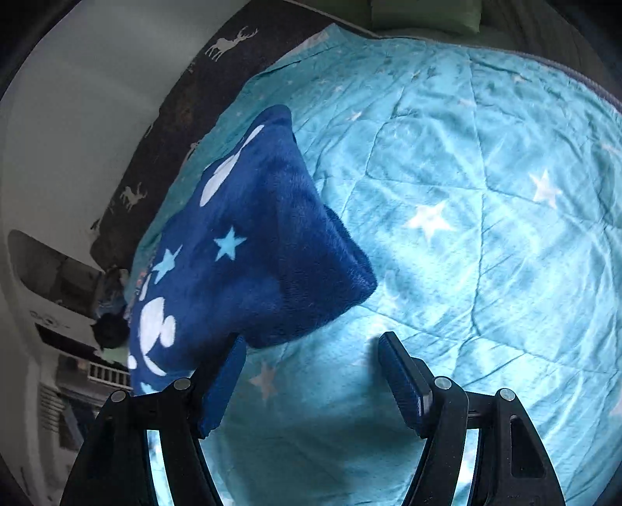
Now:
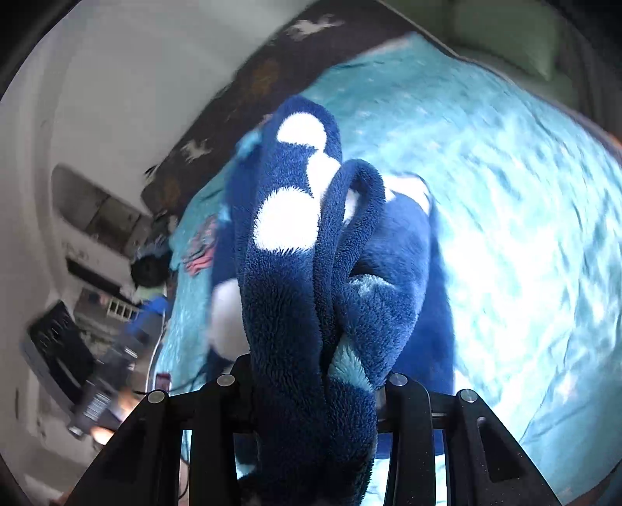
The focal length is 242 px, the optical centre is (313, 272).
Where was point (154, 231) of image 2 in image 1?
[107, 288]
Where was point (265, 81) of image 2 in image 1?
[188, 110]
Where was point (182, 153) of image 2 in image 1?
[122, 200]
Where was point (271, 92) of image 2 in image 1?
[194, 120]
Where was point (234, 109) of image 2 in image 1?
[162, 145]
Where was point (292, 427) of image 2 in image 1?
moved
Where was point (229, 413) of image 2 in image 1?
on the gripper
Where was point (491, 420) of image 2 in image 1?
on the gripper
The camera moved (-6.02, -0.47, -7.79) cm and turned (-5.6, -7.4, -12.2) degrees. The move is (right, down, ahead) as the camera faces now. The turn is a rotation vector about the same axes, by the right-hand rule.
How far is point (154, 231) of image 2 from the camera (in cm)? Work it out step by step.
In image 1: (107, 288)
Lens distortion: too large to triangulate
Depth by eye ≈ 127.1 cm
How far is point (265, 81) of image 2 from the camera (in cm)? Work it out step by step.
In image 1: (188, 110)
Lens distortion: too large to triangulate
Depth by eye ≈ 80.0 cm
